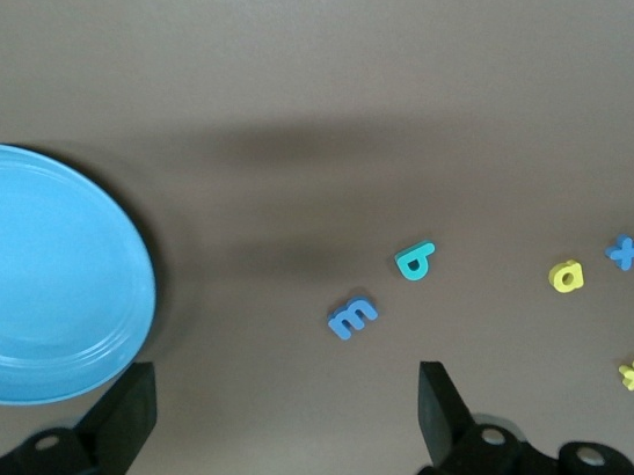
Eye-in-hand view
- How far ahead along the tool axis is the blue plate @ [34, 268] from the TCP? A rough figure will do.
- 6 in
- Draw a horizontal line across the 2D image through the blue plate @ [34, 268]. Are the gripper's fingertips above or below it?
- below
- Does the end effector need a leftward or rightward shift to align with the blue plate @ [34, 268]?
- left
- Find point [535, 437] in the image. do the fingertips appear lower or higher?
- higher
